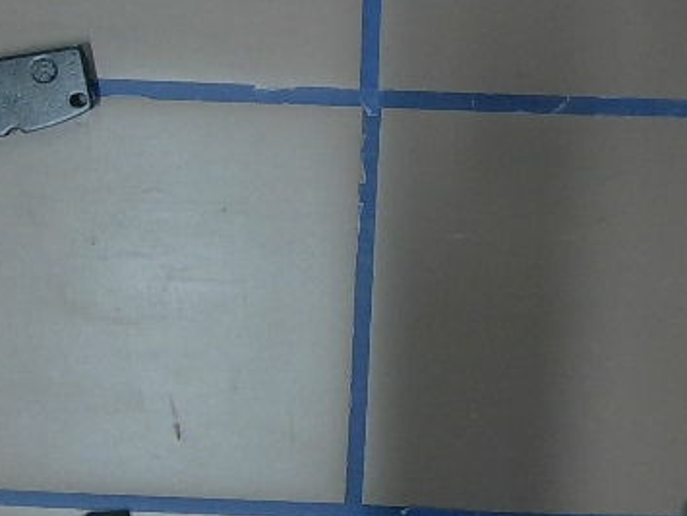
Say the depth of the surface at (627, 103). -> 19.1 in
Say the depth of the surface at (417, 290). -> 19.9 in
Say the depth of the surface at (45, 321). -> 20.1 in
Say the depth of the surface at (511, 2). -> 18.7 in
Say the depth of the surface at (471, 53). -> 18.9 in
